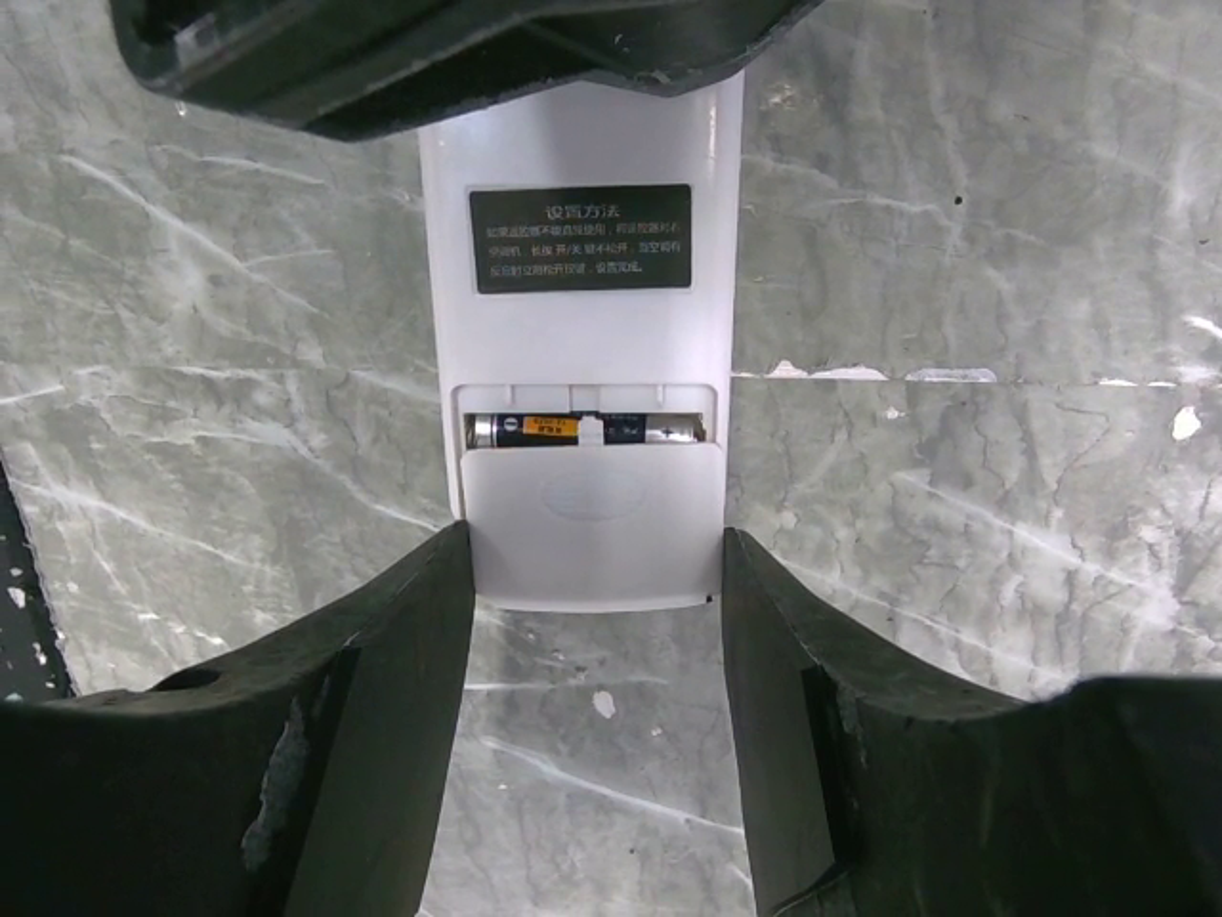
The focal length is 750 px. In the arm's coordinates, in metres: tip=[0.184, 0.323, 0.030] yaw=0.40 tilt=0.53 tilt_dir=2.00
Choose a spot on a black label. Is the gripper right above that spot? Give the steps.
Black label: at (554, 239)
Spot straight below the gripper: (597, 547)
Gap right in the picture ~ -0.006 m
Gap up in the picture ~ 0.059 m
Picture right, in the arm's axes = (cos(yaw), sin(yaw)) = (cos(0.40), sin(0.40)) = (0.921, 0.389)
Picture up, in the arm's axes = (-sin(yaw), cos(yaw)) = (-0.389, 0.921)
Move = gap right * picture right + gap up * picture up = -0.006 * (0.921, 0.389) + 0.059 * (-0.389, 0.921) = (-0.028, 0.052) m
New position = tip + move = (0.184, 0.323) + (-0.028, 0.052) = (0.156, 0.375) m
Distance to move = sqrt((-0.028)**2 + 0.052**2) = 0.059 m
Lined up (within 0.02 m)? 0.059 >= 0.02, so no
